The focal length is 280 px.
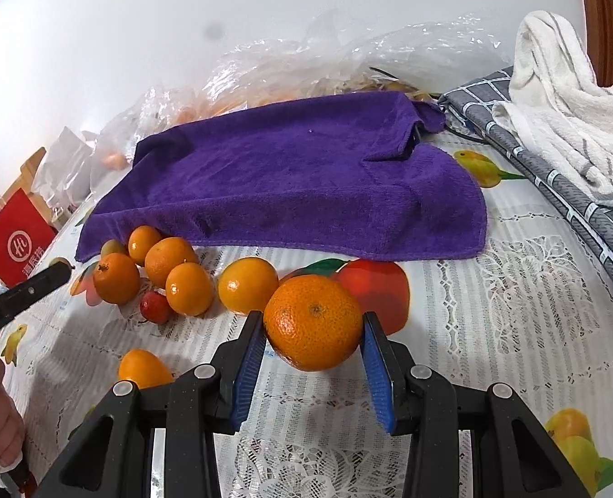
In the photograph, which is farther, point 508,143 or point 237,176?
point 237,176

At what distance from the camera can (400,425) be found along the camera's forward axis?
61 mm

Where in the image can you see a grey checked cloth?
(589, 220)

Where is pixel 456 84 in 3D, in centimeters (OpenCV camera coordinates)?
(20.2, -22.3, 29.1)

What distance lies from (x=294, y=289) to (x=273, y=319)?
15 millimetres

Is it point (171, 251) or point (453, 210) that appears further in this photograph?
point (171, 251)

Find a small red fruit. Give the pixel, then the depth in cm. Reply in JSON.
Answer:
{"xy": [155, 305], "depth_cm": 15.9}

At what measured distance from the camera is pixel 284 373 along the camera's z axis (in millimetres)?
131

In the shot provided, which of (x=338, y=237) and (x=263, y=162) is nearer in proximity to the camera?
(x=338, y=237)

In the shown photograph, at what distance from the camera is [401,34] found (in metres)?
0.24

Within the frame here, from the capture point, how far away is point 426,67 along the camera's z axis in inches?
10.80

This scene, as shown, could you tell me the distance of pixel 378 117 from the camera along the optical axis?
28.8 cm

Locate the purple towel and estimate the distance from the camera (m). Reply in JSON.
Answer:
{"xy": [289, 175], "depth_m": 0.248}

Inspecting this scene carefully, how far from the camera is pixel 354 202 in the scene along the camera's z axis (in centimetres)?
15.9

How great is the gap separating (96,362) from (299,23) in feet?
1.61

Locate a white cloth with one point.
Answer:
[580, 129]

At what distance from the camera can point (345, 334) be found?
0.10 meters

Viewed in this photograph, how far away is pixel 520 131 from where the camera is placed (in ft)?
0.55

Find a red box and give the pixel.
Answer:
[17,243]

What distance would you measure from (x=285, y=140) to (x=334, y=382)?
0.27 metres

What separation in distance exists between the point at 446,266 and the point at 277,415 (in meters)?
0.12

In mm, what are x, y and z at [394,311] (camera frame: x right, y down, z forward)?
(46, 33, 140)
